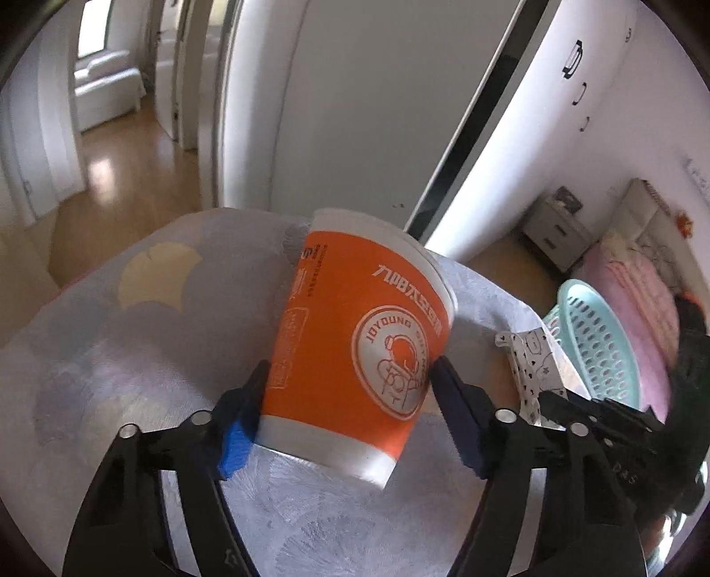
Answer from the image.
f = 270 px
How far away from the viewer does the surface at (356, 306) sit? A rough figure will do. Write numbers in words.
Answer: ten centimetres
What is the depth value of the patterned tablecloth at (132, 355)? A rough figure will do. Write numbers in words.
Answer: ten centimetres
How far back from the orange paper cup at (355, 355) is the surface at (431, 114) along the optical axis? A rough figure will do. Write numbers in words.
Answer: thirty-two centimetres
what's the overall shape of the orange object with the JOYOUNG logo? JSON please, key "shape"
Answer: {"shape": "roughly cylindrical"}
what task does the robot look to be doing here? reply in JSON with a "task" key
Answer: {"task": "gripping or handling an orange and white cup at a table"}
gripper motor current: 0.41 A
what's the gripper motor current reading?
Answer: 0.41 A
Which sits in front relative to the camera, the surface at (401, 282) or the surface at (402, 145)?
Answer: the surface at (401, 282)
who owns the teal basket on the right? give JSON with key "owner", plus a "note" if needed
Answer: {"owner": null, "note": "can't tell from the photo who owns it"}
